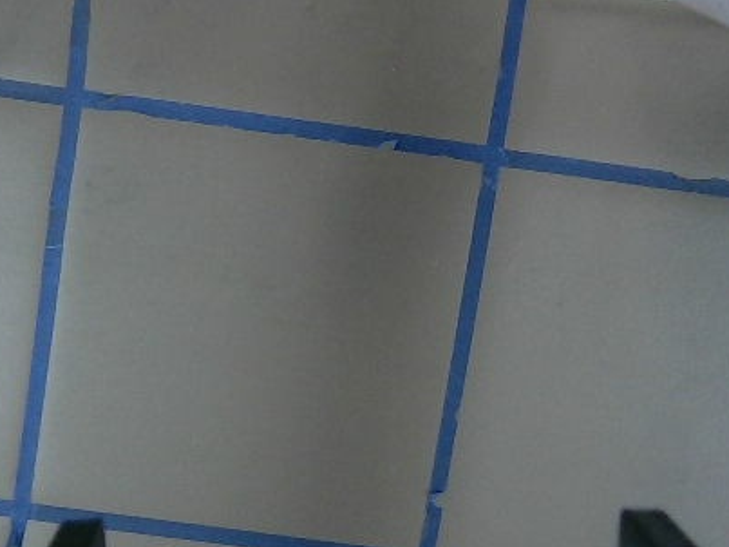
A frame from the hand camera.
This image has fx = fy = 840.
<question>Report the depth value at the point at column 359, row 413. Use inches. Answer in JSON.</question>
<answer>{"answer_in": 19.5}</answer>
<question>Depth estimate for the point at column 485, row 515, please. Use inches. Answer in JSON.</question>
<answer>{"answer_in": 20.1}</answer>
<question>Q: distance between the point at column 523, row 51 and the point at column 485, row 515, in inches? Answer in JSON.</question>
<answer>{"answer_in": 10.6}</answer>
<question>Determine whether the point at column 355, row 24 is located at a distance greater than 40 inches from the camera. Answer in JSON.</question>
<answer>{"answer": false}</answer>
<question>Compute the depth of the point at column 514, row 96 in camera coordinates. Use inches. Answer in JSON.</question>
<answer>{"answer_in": 18.7}</answer>
